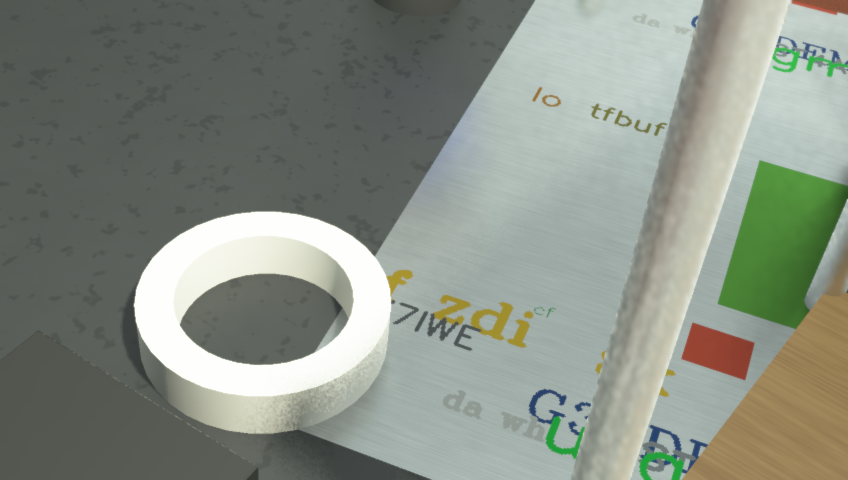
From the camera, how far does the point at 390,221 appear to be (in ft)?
1.897

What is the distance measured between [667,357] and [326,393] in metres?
0.215

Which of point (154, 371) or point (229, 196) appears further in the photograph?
point (229, 196)

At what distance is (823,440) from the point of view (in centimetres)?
48.2

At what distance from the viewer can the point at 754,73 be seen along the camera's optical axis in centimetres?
22.8

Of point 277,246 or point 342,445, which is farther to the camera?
point 277,246

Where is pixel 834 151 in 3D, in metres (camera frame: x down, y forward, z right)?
(-0.048, 0.647, 0.224)

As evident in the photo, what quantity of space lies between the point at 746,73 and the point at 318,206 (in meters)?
0.373

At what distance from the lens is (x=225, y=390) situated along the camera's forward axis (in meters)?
0.464

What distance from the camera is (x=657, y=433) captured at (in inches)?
19.51

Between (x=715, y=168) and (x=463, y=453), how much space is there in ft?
0.857

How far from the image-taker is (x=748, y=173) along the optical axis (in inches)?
24.69

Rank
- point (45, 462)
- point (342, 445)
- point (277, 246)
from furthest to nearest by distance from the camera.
1. point (277, 246)
2. point (342, 445)
3. point (45, 462)

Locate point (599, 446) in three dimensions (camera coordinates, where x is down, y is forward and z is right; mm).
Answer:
(54, 311, 46)

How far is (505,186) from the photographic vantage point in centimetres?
60.4

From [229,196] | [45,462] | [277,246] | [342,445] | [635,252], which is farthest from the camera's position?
[229,196]

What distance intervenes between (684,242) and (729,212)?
0.359 m

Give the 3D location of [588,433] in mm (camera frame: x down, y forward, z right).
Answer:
(51, 313, 44)

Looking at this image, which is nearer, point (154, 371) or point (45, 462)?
point (45, 462)

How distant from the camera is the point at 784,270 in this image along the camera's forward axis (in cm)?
57.4

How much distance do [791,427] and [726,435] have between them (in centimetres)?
2.9

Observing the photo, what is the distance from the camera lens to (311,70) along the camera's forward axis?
66.4 cm

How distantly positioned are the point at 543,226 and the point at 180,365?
0.658 feet
